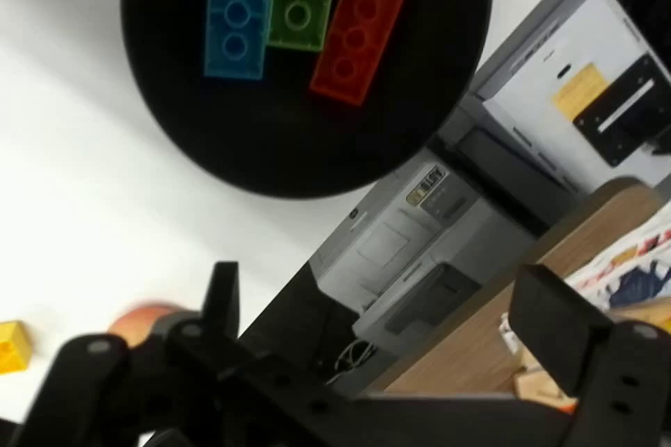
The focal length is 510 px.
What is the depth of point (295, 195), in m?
0.280
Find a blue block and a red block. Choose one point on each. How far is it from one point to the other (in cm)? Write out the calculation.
Blue block: at (236, 39), depth ≈ 26.0 cm
Red block: at (359, 30), depth ≈ 27.7 cm
Gap in the image plane ≈ 6.7 cm
Depth gap = 27.7 − 26.0 = 1.7 cm
Distance = √(gap in the image plane² + depth gap²) = √(6.7² + 1.7²) = 6.9 cm
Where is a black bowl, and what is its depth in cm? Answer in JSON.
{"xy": [295, 144], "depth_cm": 29.9}
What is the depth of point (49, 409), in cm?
8.8
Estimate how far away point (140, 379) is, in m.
0.110
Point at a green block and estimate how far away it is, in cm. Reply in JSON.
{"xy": [297, 25], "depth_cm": 27.1}
